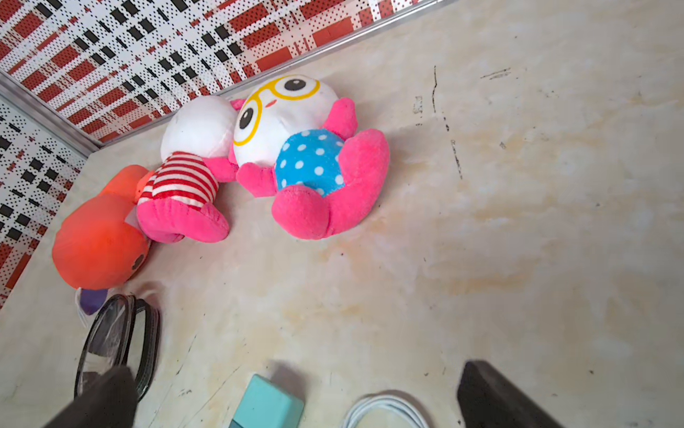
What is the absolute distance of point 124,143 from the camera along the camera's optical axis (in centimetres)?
67.0

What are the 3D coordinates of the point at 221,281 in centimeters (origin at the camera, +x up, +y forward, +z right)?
(-6.7, 37.0, -13.1)

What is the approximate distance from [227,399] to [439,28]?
0.428 metres

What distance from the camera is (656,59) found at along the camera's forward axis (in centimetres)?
29.6

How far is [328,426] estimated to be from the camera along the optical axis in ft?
0.852

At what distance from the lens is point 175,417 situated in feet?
1.023

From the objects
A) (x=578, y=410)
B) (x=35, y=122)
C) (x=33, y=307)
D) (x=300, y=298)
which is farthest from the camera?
(x=35, y=122)

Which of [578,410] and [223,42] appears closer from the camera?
[578,410]

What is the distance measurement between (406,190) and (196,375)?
0.834ft

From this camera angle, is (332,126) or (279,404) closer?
(279,404)

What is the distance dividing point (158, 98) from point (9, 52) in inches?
10.99

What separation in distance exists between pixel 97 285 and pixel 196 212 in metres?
0.149

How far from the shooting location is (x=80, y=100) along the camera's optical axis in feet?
2.206

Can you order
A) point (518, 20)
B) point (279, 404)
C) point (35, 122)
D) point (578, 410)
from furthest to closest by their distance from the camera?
point (35, 122)
point (518, 20)
point (279, 404)
point (578, 410)

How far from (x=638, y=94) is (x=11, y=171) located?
957 mm

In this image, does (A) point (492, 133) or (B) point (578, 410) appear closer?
(B) point (578, 410)

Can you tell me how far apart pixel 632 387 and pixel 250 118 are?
0.328 meters

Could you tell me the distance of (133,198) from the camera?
43.0 cm

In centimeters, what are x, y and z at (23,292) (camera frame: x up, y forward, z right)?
(-12.9, 55.0, -55.8)

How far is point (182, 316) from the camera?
36.9 cm

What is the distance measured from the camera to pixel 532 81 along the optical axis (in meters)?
0.332

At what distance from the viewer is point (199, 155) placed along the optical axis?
1.338 ft

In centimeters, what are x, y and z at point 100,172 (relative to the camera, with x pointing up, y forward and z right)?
(8.1, 66.3, -50.2)
